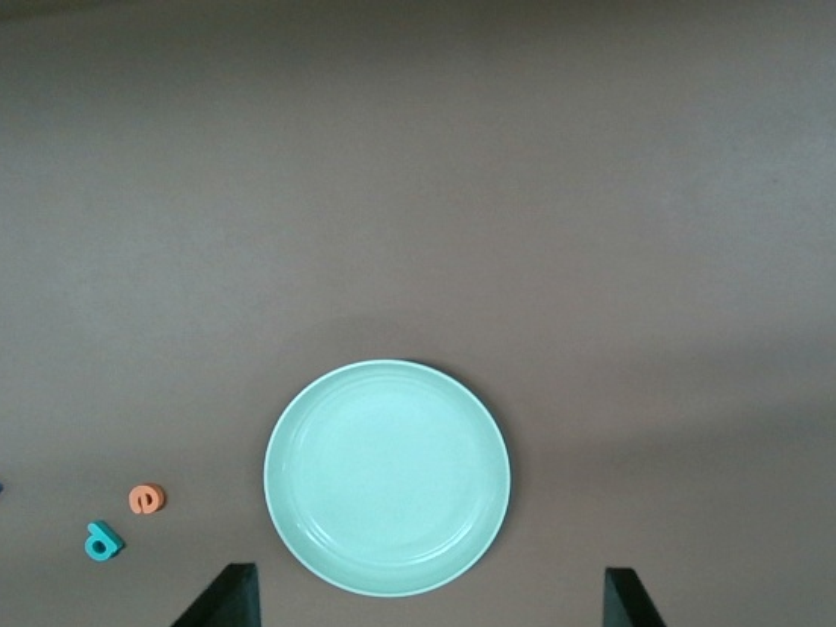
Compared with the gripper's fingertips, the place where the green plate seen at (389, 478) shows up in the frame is higher.
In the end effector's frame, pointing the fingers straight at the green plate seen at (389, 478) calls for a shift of 5.9 cm left and 7.3 cm down.
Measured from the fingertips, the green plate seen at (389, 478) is 33.8 cm away.
